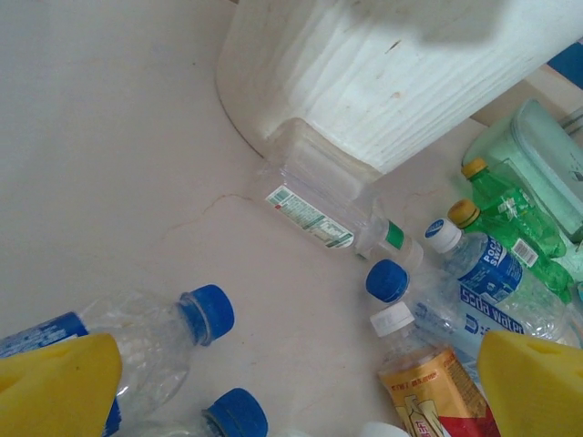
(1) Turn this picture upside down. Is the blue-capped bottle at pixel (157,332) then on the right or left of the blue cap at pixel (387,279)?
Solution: Right
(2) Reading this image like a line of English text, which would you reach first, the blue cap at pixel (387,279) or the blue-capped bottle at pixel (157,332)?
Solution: The blue-capped bottle
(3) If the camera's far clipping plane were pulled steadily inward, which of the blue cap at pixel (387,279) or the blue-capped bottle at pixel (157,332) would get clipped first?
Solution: The blue cap
